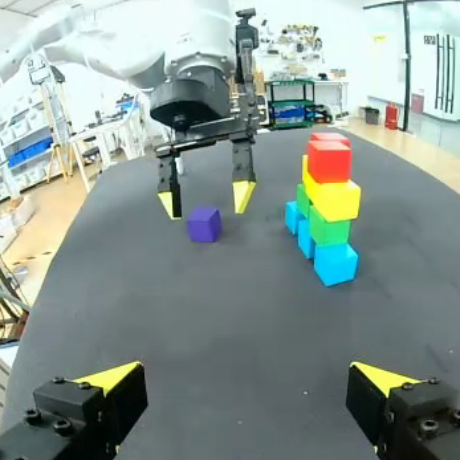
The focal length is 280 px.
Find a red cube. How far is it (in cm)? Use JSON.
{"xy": [329, 158], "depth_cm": 21.1}
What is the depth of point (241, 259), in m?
0.30
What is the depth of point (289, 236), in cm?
32.2
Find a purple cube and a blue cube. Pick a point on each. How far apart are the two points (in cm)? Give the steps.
Purple cube: pixel (204, 222), depth ≈ 30.7 cm
Blue cube: pixel (334, 264), depth ≈ 24.3 cm
Difference across the image ≈ 13.6 cm
Depth difference = 30.7 − 24.3 = 6.4 cm
Total distance = √(difference across the image² + depth difference²) = √(13.6² + 6.4²) = 15.0 cm
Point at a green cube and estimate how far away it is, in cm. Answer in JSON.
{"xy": [329, 232], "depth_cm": 24.0}
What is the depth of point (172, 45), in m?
0.25
